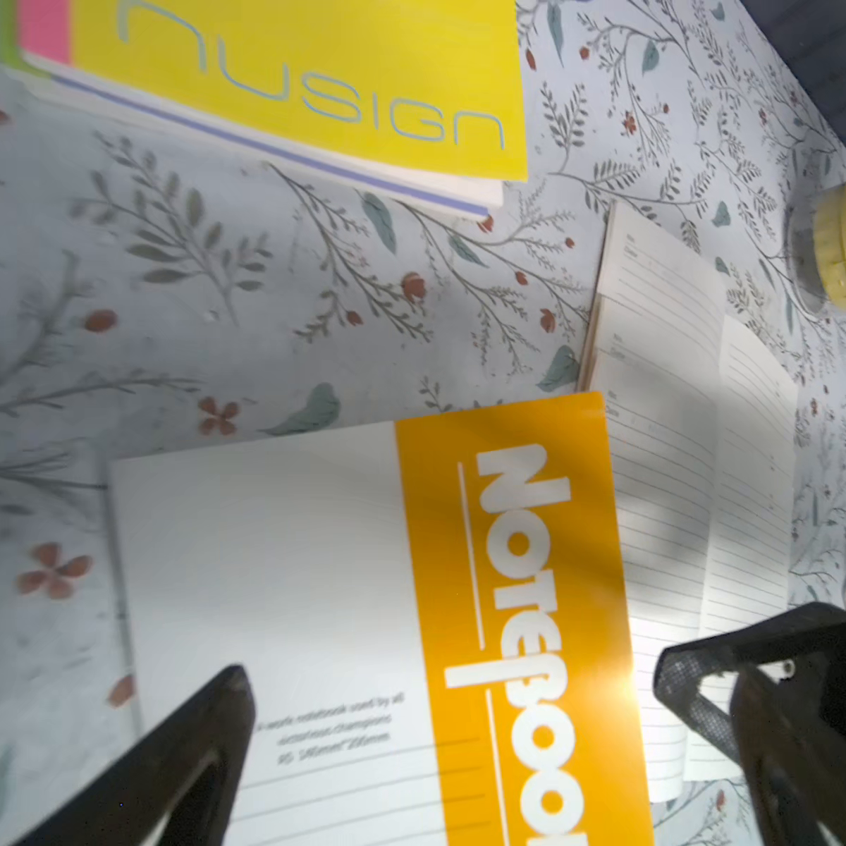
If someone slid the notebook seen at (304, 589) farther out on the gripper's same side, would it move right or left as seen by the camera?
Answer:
left
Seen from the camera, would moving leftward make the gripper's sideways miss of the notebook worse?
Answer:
no
